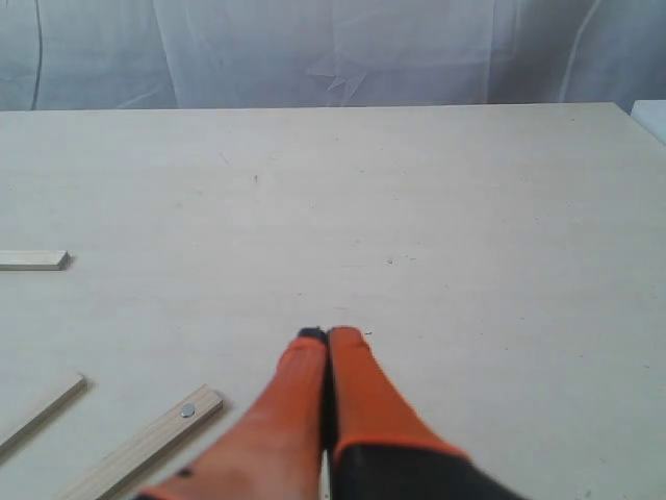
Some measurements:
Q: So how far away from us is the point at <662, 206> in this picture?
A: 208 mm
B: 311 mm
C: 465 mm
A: C
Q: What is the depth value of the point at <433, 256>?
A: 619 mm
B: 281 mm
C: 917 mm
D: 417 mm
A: D
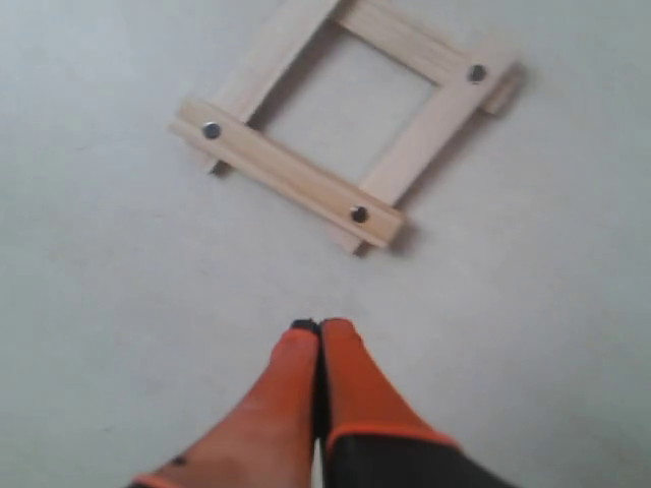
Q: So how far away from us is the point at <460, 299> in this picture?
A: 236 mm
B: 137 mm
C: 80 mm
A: A
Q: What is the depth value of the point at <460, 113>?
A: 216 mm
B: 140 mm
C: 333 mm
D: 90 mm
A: A
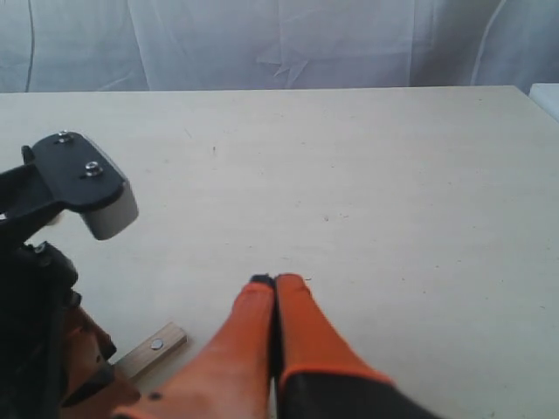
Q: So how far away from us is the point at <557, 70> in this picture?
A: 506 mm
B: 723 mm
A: B
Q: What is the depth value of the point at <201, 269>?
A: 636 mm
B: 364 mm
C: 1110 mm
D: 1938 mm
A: B
